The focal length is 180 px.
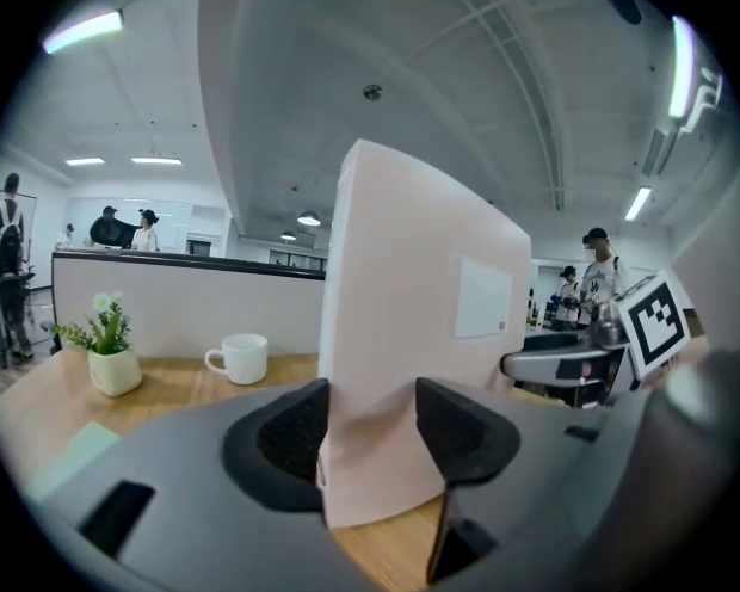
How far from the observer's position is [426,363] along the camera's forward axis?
0.104 metres

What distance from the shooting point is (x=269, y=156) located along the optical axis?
2.755 meters

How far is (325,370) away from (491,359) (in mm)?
127

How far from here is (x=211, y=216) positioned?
10.809ft

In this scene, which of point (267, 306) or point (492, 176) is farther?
point (492, 176)

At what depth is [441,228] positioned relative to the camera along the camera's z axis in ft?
0.328

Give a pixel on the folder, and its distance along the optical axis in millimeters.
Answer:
[408,310], 98 millimeters

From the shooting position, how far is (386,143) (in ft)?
8.464

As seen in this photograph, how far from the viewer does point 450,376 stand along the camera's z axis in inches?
4.36

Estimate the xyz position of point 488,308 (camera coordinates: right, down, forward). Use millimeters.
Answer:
(88, 10, 118)

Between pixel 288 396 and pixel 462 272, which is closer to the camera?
pixel 288 396

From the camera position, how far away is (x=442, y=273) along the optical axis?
0.337 feet

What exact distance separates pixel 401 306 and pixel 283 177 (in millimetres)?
4672

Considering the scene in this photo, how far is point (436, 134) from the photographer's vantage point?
219.9 centimetres

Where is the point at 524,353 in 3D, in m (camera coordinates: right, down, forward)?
(0.143, 0.055, 0.132)

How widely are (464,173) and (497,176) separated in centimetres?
68.0

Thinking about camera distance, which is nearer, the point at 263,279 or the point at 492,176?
the point at 263,279

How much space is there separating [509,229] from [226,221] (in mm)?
5075
